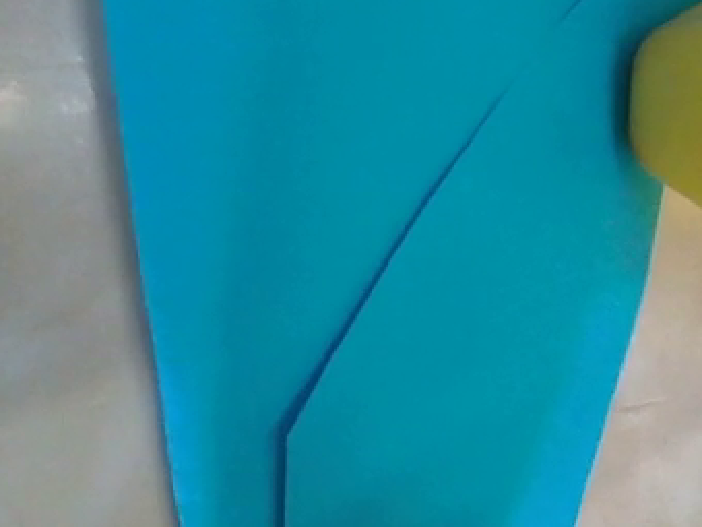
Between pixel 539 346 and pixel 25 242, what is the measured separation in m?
0.056

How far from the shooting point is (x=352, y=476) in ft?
0.263

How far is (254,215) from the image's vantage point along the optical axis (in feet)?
0.234

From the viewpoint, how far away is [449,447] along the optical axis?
0.087 m

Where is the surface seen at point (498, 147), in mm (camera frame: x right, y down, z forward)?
(16, -12, 86)

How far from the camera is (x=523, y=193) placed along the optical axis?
0.089 meters

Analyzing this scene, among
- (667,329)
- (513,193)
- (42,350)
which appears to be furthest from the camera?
(667,329)

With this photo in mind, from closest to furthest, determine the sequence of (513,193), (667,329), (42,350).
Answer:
(42,350), (513,193), (667,329)

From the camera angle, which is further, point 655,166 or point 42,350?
point 655,166

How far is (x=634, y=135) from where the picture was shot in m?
0.095

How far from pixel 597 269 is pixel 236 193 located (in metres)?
0.049

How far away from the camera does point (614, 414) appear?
0.106 m

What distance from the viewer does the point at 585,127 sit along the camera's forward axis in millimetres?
93

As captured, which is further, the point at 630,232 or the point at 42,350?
the point at 630,232

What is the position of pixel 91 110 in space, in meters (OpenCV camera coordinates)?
(-0.019, -0.011, 0.065)

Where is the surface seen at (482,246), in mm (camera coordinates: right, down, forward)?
(14, -2, 86)

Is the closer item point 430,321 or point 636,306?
point 430,321

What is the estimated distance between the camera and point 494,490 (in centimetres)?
9.3

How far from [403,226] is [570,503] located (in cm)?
4.8

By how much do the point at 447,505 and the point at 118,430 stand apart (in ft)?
0.123

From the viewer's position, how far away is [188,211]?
0.225 feet

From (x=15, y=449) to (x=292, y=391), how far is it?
0.92 inches
